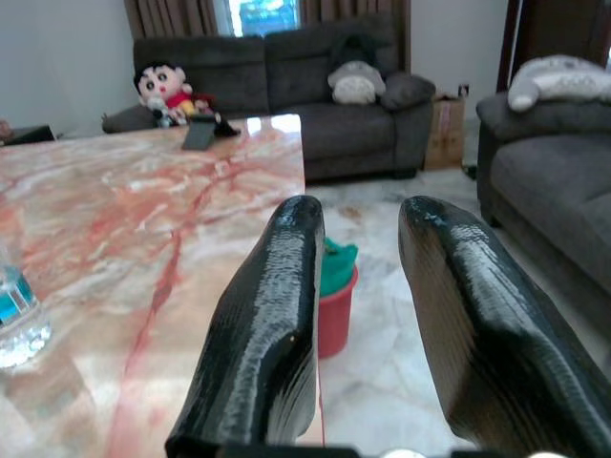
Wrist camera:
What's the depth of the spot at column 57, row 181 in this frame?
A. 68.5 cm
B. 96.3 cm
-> A
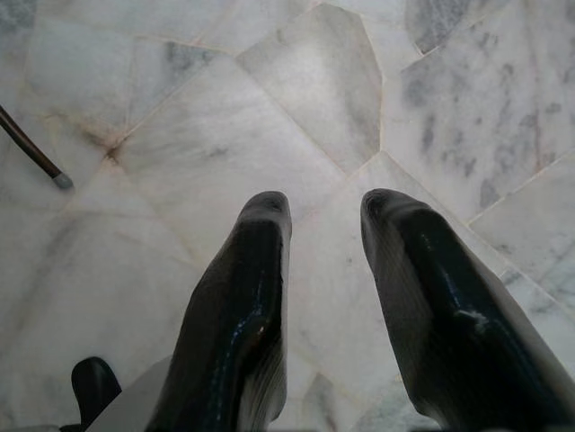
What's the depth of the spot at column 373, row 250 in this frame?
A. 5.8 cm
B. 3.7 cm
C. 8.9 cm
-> C
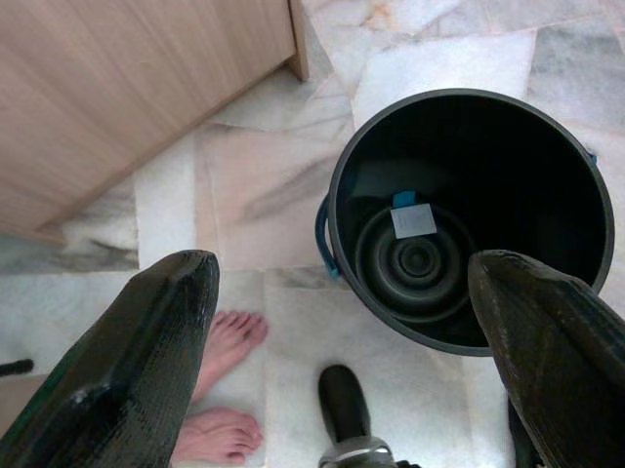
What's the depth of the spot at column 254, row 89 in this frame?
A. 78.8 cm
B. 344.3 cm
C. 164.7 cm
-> A
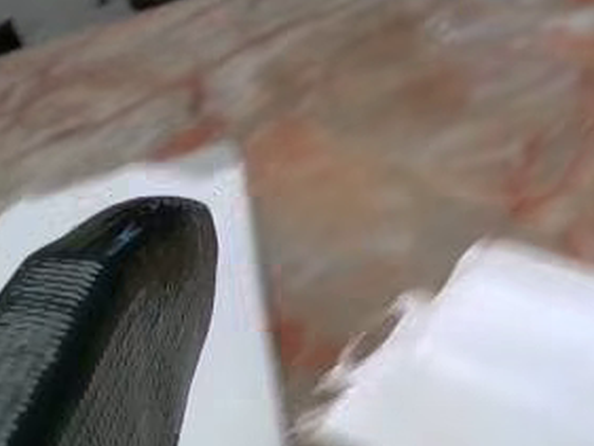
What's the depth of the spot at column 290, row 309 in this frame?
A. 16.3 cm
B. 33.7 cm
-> B
